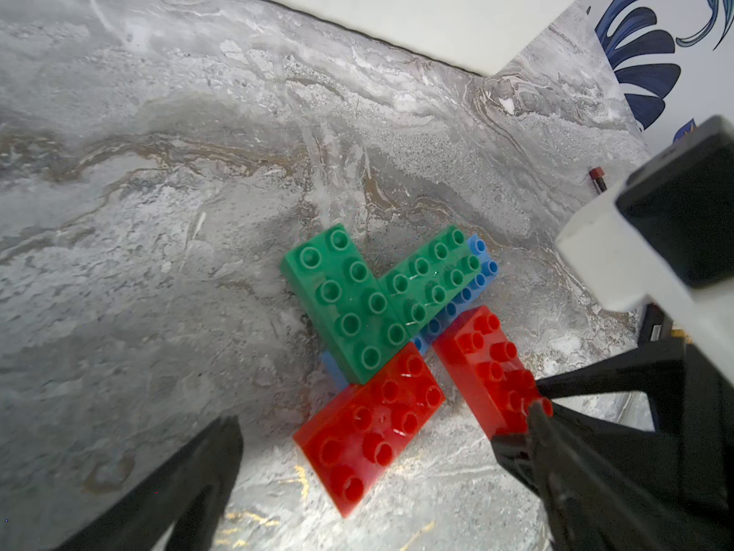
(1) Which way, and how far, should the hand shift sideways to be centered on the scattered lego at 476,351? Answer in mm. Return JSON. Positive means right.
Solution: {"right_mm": 48}
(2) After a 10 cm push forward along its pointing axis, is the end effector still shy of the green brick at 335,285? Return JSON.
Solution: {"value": false}
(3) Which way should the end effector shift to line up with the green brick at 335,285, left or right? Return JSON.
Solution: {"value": "left"}
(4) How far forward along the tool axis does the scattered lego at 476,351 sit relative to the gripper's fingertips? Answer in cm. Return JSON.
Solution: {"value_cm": 6.1}
